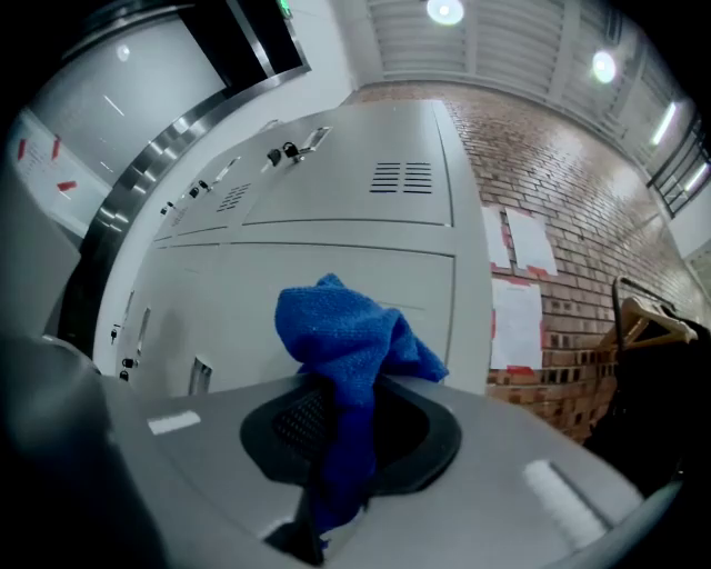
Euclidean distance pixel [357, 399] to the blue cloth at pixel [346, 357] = 2 centimetres.
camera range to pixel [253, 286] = 15 centimetres.
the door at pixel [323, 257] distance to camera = 15 centimetres.
